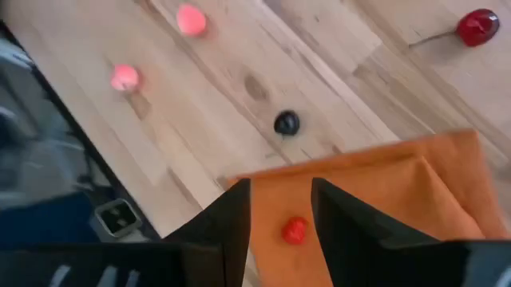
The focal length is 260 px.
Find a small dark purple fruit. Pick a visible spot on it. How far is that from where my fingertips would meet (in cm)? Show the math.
Where the fingertips would meet: at (285, 188), depth ~ 10.9 cm
Small dark purple fruit: at (287, 123), depth ~ 23.9 cm
Forward = object depth - fingertip depth = 23.9 - 10.9 = 13.0 cm
Right of the fingertips ~ 1.4 cm
Down from the fingertips ~ -3.7 cm
Straight-line distance = sqrt(forward**2 + right**2 + down**2) = sqrt(13.0**2 + 1.4**2 + (-3.7)**2) = 13.6 cm
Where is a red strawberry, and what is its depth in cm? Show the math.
Pixel: (295, 231)
Opposite edges: (294, 217), (294, 245)
Size in the image = 245 - 217 = 28 px
Actual size ~ 2.7 cm
Depth = focal length * actual size / size in the image = 260 * 2.7 / 28 = 25.1 cm
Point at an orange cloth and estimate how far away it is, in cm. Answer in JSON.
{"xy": [383, 191], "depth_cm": 22.3}
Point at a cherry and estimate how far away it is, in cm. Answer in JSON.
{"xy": [477, 27], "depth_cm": 17.3}
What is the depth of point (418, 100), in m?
0.21
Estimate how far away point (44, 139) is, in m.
1.72
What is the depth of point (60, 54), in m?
0.39
